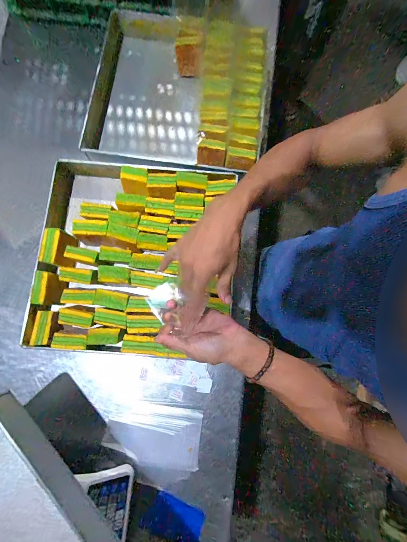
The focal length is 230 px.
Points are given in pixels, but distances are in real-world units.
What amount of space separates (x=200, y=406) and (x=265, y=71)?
0.815 meters

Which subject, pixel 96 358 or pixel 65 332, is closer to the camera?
pixel 65 332

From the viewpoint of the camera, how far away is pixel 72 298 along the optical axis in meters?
0.507

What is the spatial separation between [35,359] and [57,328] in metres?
0.120

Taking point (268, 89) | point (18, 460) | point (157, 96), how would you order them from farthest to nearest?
point (157, 96), point (268, 89), point (18, 460)

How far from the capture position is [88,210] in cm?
54.0

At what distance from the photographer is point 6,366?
53.3cm

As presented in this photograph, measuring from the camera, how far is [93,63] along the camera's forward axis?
0.600 m

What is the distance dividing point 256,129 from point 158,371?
2.042 ft

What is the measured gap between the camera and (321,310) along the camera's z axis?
39.4 cm

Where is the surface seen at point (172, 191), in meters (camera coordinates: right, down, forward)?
(-0.073, -0.190, 0.557)

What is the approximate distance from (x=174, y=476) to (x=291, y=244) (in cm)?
53.4

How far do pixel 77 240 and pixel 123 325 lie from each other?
24.3 cm

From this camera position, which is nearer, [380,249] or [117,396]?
[380,249]

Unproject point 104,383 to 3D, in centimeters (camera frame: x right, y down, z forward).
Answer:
(-22.8, 25.8, 53.9)

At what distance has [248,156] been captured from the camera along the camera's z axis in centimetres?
56.5

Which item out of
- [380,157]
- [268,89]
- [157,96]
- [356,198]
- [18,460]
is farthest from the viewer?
[157,96]

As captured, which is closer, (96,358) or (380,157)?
(380,157)

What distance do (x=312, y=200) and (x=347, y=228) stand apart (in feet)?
0.221

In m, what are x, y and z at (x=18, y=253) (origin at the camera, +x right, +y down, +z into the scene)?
(-0.462, -0.043, 0.587)

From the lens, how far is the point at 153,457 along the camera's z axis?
515 mm

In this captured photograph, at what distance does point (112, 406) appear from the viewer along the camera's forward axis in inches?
20.74

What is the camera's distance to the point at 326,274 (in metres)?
0.386
